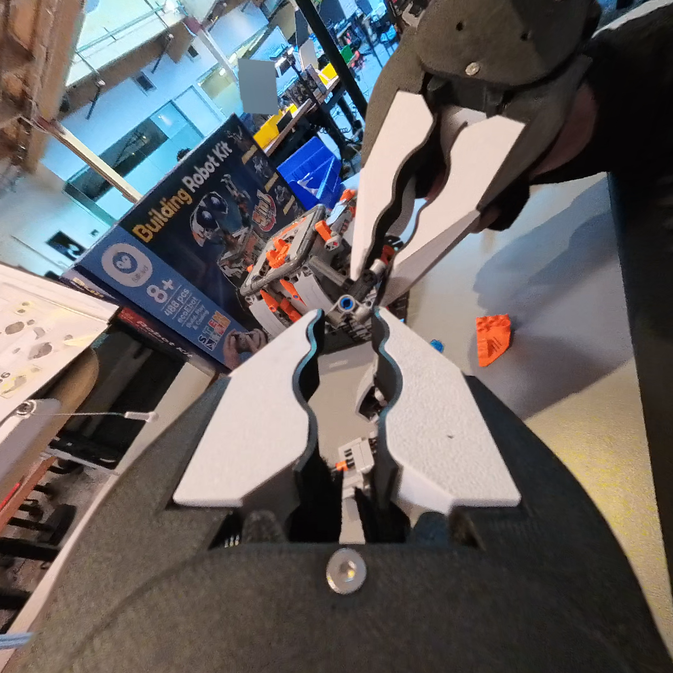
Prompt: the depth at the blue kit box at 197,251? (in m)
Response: 0.42 m

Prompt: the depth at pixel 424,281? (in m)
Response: 0.34 m

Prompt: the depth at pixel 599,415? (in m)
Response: 0.17 m

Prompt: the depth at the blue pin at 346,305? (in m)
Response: 0.15 m

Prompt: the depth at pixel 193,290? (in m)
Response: 0.40 m

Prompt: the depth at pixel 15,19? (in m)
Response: 4.06 m

